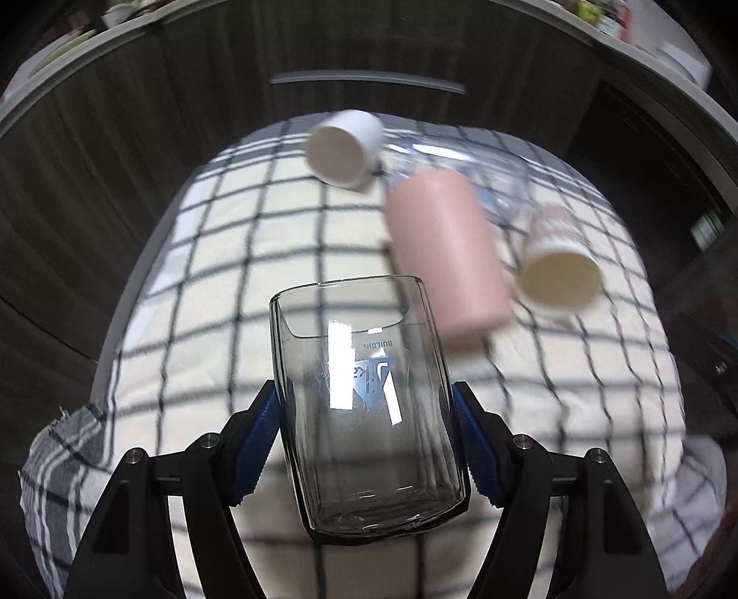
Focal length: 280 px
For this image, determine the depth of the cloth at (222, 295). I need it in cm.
Roughly 20.2 centimeters.

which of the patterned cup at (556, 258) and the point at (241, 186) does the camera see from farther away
The point at (241, 186).

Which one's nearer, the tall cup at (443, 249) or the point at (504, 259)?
The tall cup at (443, 249).

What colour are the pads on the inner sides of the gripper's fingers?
Dark blue.

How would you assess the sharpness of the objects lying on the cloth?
They appear somewhat blurred.

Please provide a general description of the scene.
A gripper holds a clear, glass-like container above a surface covered by a checked cloth. Several other cup-like objects lie on the cloth, including a pink one, white ones and another transparent one. Dark panels with a wood-grain look stand behind the surface.

